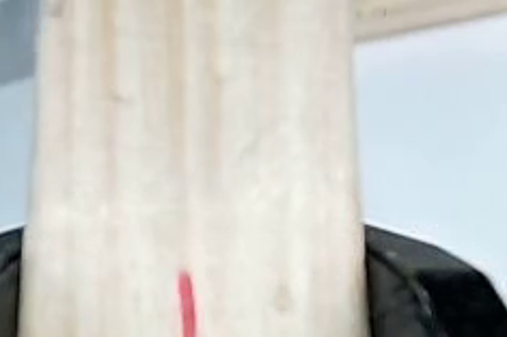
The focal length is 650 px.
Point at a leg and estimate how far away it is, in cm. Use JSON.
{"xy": [197, 46], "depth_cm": 8.9}
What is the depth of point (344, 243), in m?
0.079
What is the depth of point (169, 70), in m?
0.087
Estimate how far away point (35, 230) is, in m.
0.079
